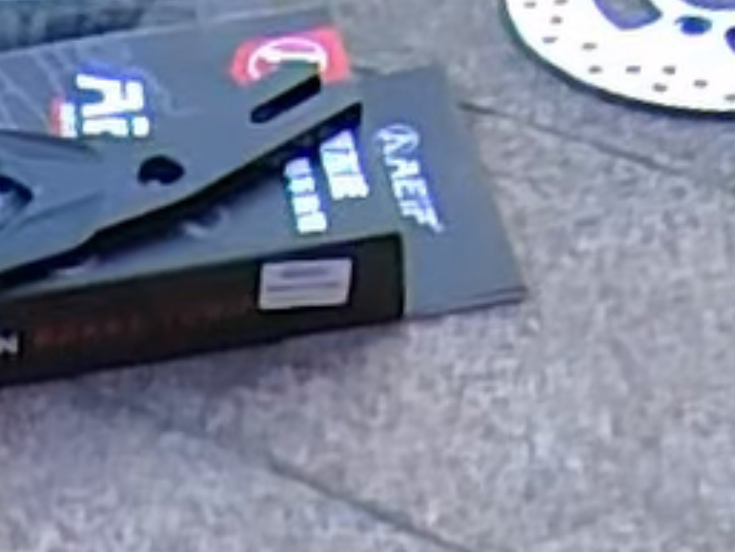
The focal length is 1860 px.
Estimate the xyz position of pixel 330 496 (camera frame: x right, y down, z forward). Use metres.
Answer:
(-0.012, 0.070, 0.583)

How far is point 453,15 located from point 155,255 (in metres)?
0.217

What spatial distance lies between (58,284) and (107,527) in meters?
0.084

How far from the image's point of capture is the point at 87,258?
606 mm

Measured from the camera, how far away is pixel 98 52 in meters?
0.700

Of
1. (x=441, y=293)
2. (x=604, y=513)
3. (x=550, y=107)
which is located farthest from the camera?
(x=550, y=107)

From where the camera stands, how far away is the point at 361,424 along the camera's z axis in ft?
1.986

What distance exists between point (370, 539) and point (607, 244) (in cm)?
15.8

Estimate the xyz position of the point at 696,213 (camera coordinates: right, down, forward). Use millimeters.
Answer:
(118, -22, 677)

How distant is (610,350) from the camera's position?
627 mm

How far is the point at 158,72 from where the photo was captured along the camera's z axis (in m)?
0.694

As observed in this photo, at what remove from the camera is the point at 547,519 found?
1.877 ft

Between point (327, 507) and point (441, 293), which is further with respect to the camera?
point (441, 293)

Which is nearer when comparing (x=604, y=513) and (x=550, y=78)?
(x=604, y=513)

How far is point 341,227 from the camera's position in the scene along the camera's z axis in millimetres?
616

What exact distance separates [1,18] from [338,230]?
182 mm

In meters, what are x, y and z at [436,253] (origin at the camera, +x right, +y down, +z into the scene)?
(0.024, -0.008, 0.659)

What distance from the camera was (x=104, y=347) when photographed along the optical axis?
0.623 meters

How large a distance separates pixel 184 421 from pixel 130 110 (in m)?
0.125

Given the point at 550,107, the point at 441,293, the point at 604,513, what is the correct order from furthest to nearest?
the point at 550,107, the point at 441,293, the point at 604,513

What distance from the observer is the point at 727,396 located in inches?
23.87

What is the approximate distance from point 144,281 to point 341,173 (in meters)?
0.080
